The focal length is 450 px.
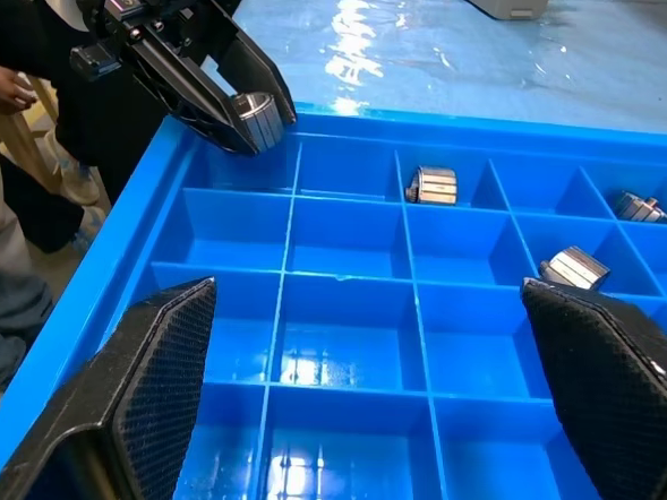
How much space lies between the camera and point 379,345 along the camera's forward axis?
0.196m

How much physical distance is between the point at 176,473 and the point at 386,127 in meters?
0.201

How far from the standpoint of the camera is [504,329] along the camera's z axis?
20.0cm

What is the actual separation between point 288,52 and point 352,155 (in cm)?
24.9

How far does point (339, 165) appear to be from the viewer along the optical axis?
9.89 inches

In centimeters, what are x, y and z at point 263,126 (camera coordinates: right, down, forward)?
(-3.3, -5.8, 20.8)

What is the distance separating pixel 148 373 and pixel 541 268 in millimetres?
187

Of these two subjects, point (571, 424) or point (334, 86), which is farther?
point (334, 86)

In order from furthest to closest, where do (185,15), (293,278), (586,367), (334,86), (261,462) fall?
(334,86)
(185,15)
(293,278)
(261,462)
(586,367)

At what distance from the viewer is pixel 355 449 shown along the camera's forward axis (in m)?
0.164

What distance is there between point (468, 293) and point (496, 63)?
1.208ft

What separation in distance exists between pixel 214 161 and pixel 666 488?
0.760ft

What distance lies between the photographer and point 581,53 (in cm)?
50.9

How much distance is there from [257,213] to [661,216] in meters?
0.211

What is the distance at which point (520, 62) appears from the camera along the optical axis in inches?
18.59

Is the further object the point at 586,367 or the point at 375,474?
the point at 375,474

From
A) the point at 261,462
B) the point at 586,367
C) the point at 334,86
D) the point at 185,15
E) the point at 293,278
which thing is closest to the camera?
the point at 586,367

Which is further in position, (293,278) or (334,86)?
(334,86)

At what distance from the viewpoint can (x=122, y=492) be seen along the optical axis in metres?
0.061

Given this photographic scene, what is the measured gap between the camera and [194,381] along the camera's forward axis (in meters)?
0.087

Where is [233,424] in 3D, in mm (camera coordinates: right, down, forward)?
(-36, 64, 161)

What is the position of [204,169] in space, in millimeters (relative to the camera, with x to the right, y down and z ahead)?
(-71, -45, 244)

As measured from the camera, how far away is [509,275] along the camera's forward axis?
21.5cm
